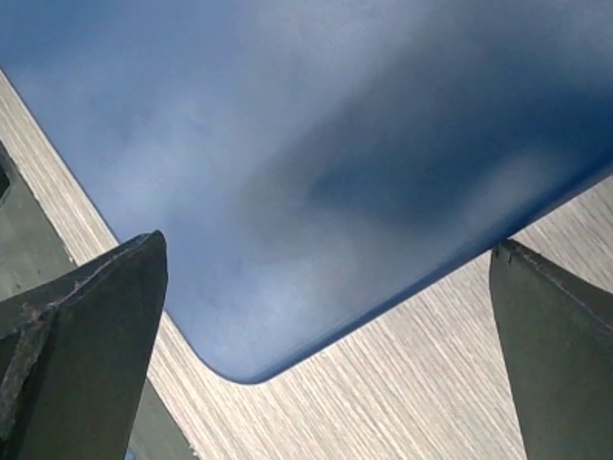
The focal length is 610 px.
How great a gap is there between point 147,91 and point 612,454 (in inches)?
5.67

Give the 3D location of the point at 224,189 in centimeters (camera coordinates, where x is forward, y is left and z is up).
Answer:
(16.9, 2.3, 1.2)

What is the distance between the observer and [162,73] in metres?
0.17

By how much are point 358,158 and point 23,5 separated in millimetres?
127

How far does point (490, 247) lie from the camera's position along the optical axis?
0.434 ft

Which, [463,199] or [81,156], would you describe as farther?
[81,156]

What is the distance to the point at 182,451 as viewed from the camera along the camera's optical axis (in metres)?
0.35

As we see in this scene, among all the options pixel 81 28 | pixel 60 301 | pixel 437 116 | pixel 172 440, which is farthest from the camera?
pixel 172 440

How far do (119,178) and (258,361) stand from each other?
2.82 inches

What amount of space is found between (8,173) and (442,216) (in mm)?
316

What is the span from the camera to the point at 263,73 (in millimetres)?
149

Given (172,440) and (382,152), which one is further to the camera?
(172,440)

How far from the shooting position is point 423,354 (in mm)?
232

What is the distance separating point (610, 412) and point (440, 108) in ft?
0.22

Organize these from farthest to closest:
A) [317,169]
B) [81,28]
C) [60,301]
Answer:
1. [81,28]
2. [317,169]
3. [60,301]

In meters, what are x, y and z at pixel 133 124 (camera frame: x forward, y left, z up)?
(0.181, 0.051, 0.032)

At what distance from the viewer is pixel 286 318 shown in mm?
172

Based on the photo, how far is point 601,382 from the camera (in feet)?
0.28

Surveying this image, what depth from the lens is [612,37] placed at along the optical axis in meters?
0.10

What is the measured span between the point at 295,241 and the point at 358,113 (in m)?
0.04

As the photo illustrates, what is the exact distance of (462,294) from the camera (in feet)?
0.70

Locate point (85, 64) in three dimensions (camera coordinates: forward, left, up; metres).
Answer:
(0.184, 0.067, 0.051)
